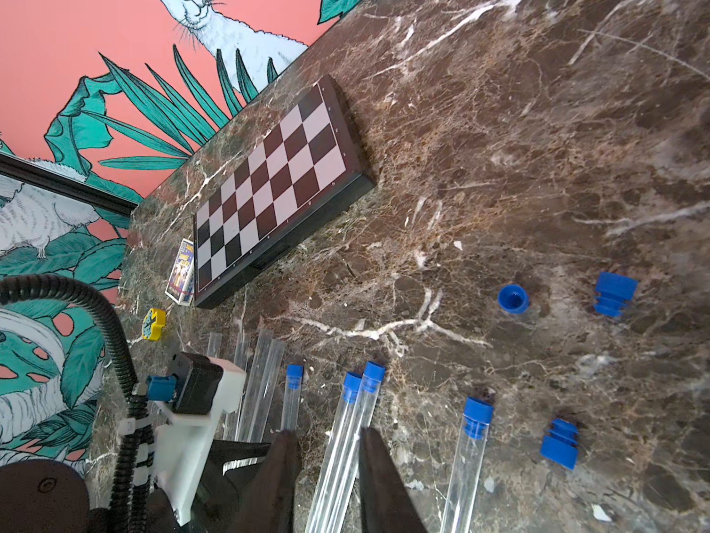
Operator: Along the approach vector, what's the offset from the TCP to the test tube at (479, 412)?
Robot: Approximately 7.3cm.
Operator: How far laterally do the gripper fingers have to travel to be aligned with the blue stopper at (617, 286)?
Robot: Roughly 15.5cm to the right for the blue stopper at (617, 286).
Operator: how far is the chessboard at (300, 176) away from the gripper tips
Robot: 27.8cm in a straight line.
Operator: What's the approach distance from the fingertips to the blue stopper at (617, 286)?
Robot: 8.2cm from the fingertips.
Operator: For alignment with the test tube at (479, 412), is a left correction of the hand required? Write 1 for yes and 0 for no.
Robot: 0
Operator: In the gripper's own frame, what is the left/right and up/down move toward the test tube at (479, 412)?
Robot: The alignment correction needed for the test tube at (479, 412) in the tool frame is 9.6cm to the right and 7.8cm down.
